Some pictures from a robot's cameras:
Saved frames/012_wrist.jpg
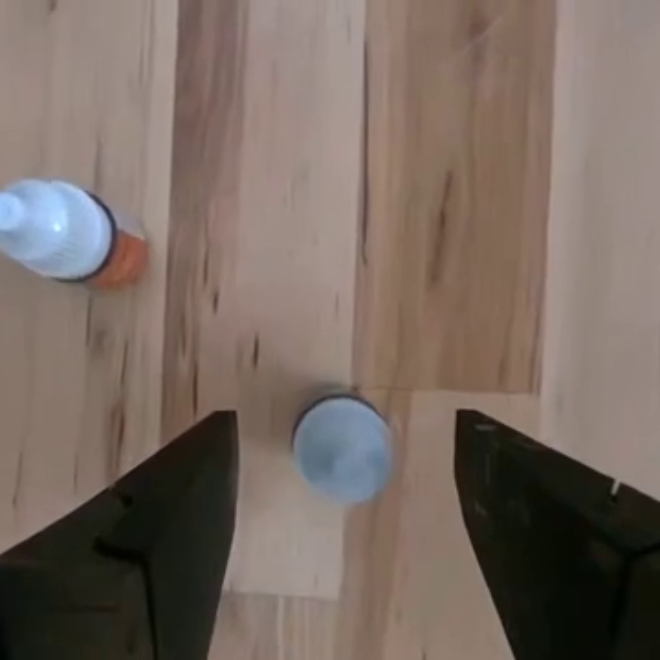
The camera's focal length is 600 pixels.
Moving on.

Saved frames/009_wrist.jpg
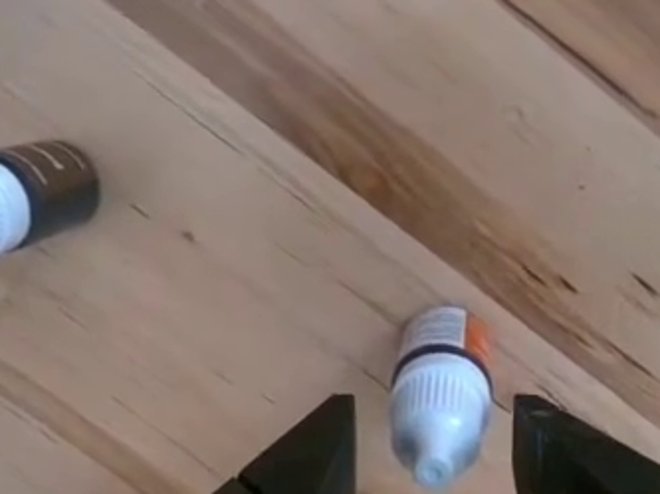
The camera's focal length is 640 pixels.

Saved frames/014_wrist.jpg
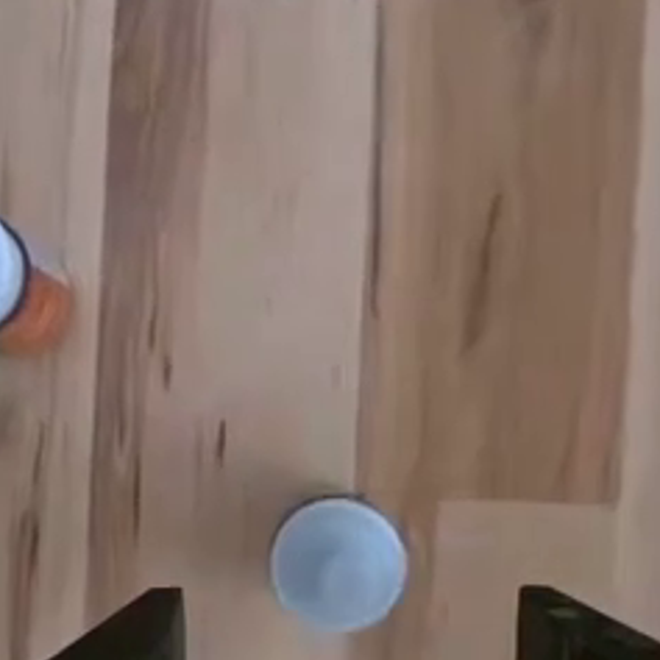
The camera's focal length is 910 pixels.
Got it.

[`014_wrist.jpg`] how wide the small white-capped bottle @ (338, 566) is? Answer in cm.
About 1.7 cm.
